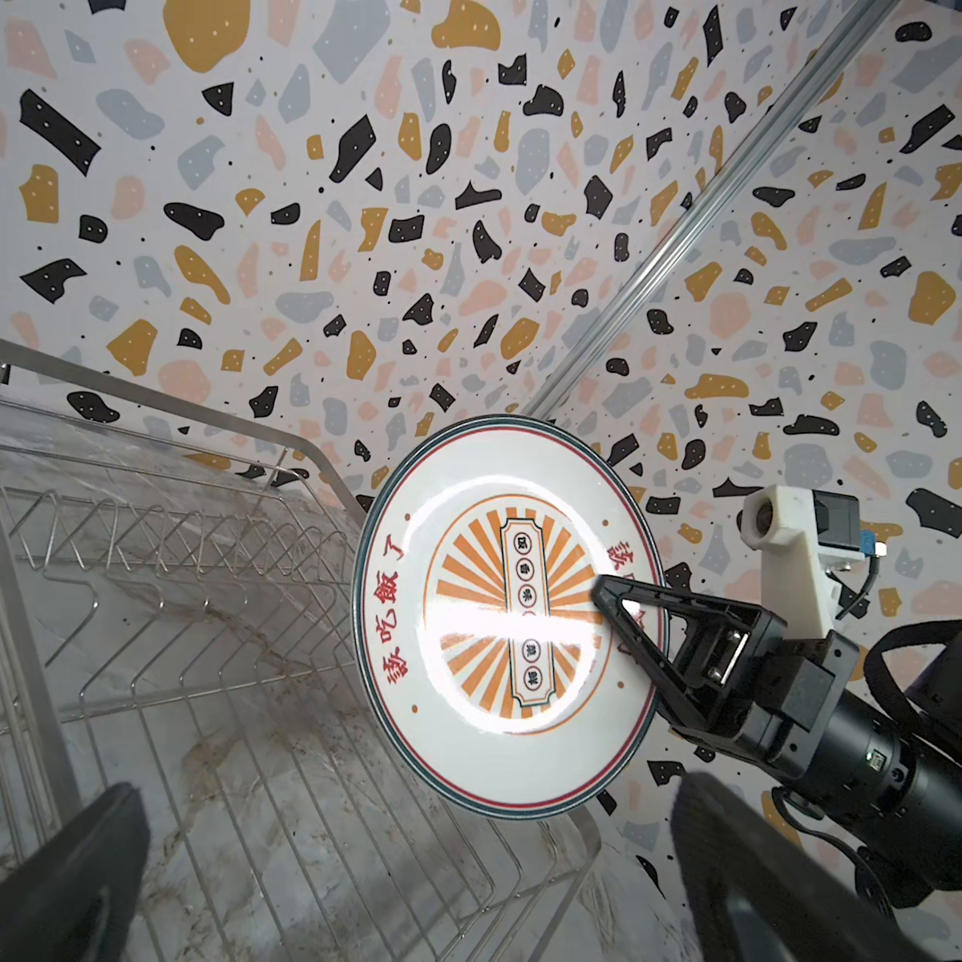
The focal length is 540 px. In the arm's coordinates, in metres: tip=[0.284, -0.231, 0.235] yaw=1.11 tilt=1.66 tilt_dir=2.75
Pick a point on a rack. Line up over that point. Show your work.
Rack: at (147, 583)
Where the gripper would land: below the picture
Error right in the picture ≈ -0.084 m
Error up in the picture ≈ 0.304 m
Picture right, in the arm's axes = (cos(yaw), sin(yaw)) = (cos(1.11), sin(1.11)) = (0.445, 0.896)
Picture up, in the arm's axes = (-sin(yaw), cos(yaw)) = (-0.896, 0.445)
Move = error right × picture right + error up × picture up = -0.084 × (0.445, 0.896) + 0.304 × (-0.896, 0.445) = (-0.310, 0.060) m
New position = tip + move = (0.284, -0.231) + (-0.310, 0.060) = (-0.026, -0.171) m
Length of the move = √((-0.310)² + 0.060²) = 0.316 m
Already lined up (within 0.02 m)? 0.316 ≥ 0.02, so no
